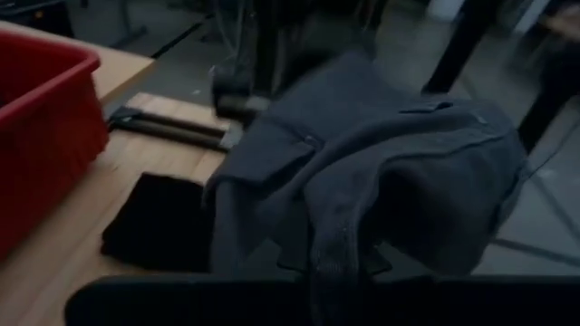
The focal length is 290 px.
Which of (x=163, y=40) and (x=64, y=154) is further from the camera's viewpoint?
(x=163, y=40)

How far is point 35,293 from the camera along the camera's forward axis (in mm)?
449

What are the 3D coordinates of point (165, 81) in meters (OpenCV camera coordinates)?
(-1.105, -0.739, 2.539)

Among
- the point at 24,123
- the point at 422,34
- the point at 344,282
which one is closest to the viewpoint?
the point at 344,282

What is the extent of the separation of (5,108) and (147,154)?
1.075 feet

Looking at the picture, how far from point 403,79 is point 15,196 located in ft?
11.114

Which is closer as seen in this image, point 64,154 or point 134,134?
point 64,154

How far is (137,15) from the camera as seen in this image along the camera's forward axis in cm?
351.7

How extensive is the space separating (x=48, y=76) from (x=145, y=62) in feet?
1.366

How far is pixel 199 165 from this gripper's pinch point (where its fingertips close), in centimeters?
65.5

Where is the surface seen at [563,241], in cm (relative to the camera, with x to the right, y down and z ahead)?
(190.7, 53.2, 204.4)

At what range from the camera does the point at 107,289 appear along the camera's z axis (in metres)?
0.035

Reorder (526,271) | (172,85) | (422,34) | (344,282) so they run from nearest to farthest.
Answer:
(344,282) < (526,271) < (172,85) < (422,34)

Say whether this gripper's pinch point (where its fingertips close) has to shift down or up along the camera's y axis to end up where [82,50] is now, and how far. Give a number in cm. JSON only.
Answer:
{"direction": "up", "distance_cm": 23.5}

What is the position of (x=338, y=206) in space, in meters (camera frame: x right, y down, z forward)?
(0.015, 0.013, 0.096)

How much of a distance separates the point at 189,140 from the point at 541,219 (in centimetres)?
260.6

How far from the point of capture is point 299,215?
9.1 cm

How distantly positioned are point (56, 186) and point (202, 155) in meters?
0.306

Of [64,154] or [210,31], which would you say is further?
[210,31]

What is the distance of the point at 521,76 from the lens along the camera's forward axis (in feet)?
13.510

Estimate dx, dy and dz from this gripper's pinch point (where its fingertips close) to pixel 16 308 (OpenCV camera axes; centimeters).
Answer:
(-41.7, 19.2, 32.1)

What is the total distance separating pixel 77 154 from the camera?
55.1 centimetres

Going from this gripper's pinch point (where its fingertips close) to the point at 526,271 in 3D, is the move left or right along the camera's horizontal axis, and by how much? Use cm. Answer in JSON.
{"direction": "right", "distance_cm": 143.0}

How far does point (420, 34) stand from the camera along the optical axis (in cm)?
466.3

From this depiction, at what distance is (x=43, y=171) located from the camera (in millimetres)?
479

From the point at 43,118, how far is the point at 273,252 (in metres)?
0.546

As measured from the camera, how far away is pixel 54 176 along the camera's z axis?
1.665 ft
